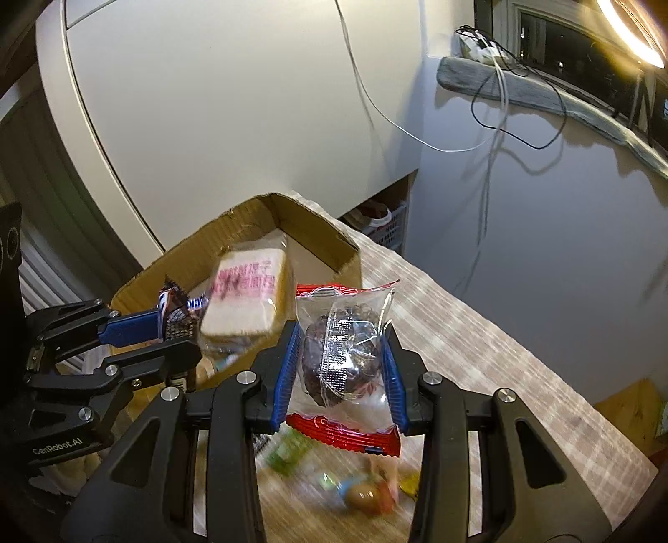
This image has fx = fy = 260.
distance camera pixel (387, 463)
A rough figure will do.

It's 16 centimetres away.

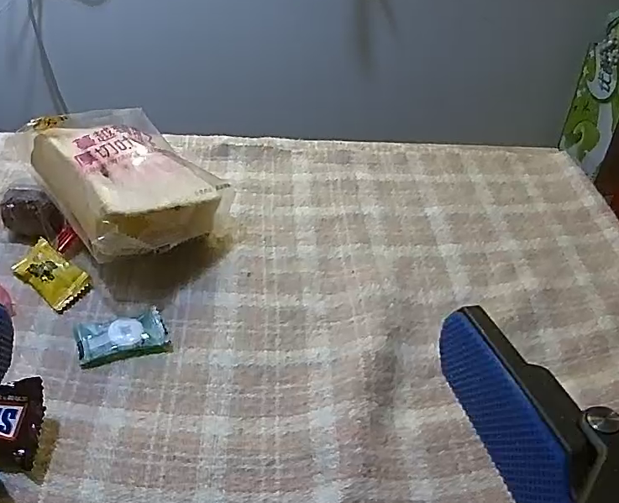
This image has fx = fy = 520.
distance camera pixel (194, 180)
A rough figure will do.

It's 29 centimetres away.

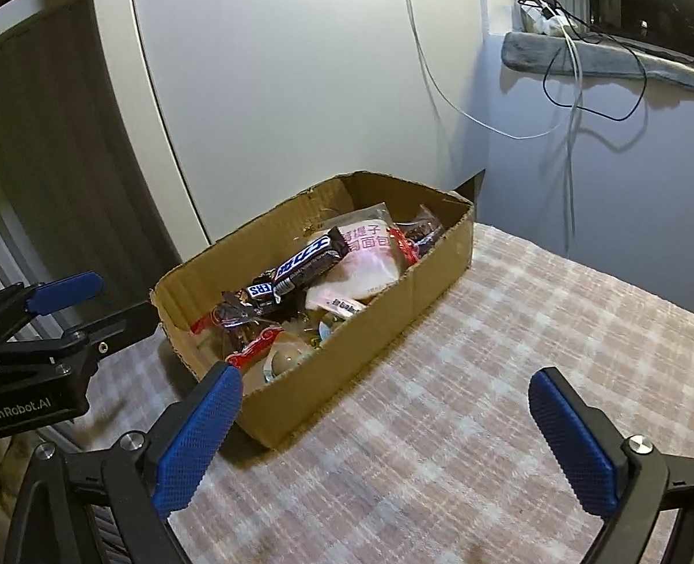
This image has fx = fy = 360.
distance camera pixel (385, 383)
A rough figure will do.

It's 25 centimetres away.

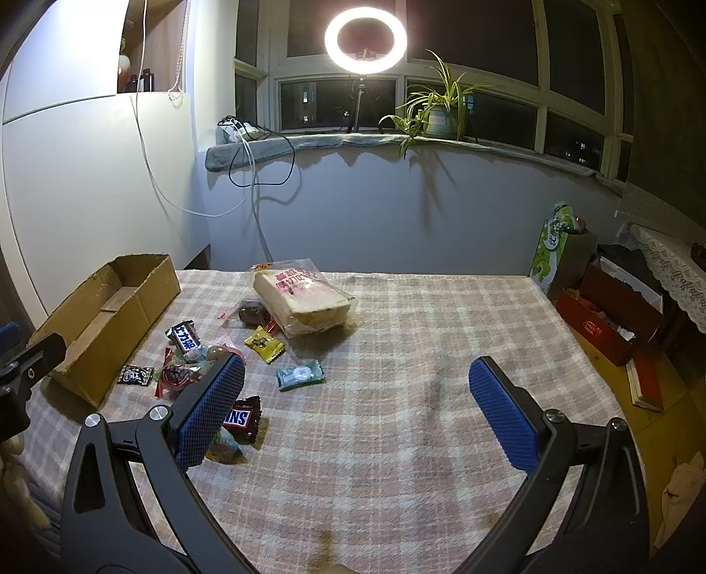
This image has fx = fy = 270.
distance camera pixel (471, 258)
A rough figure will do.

It's 84 centimetres away.

